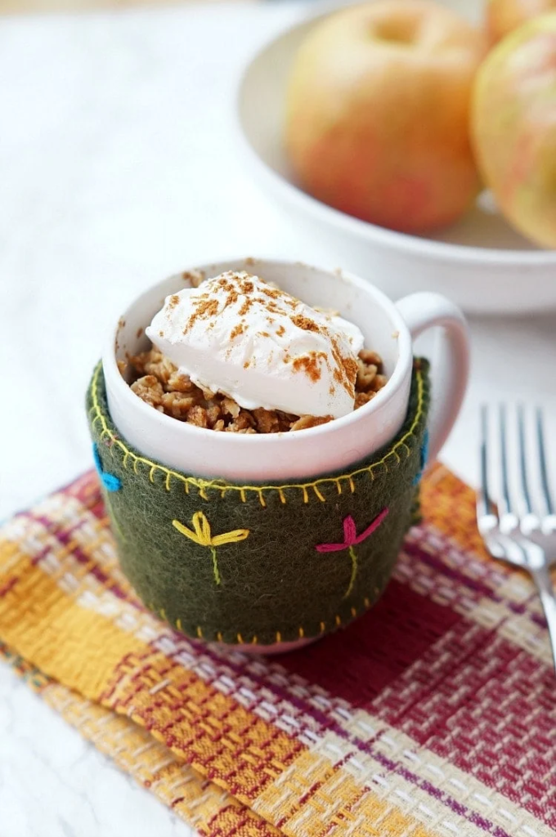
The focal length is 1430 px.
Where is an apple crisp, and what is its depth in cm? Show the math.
Location: (223, 408)
Edge pixels: (133, 390), (369, 400)
Apparent size = √((369 − 133)² + (400 − 390)²) = 236 px
Actual size ≈ 6.8 cm
Distance = focal length × actual size / apparent size = 1430 × 6.8 / 236 = 41.2 cm
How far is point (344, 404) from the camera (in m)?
0.402
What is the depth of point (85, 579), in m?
0.476
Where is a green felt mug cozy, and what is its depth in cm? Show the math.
Location: (261, 533)
Edge pixels: (114, 538), (411, 523)
Apparent size = √((411 − 114)² + (538 − 523)²) = 297 px
Actual size ≈ 8.5 cm
Distance = focal length × actual size / apparent size = 1430 × 8.5 / 297 = 40.9 cm
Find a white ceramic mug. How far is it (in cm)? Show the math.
Location: (311, 442)
Edge pixels: (109, 409), (466, 351)
Apparent size = √((466 − 109)² + (409 − 351)²) = 362 px
Actual size ≈ 10.3 cm
Distance = focal length × actual size / apparent size = 1430 × 10.3 / 362 = 40.7 cm
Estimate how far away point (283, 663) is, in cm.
45.0
